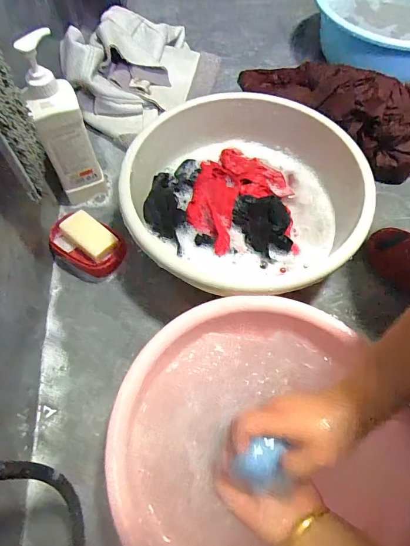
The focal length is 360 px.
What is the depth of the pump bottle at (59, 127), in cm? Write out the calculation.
Edges: (28, 33), (86, 202)
Physical span ≈ 29.7 cm
Span in pixels = √((86 − 28)² + (202 − 33)²) = 179 px
Depth = focal length × physical span ÷ span in pixels = 360 × 29.7 ÷ 179 = 59.7 cm
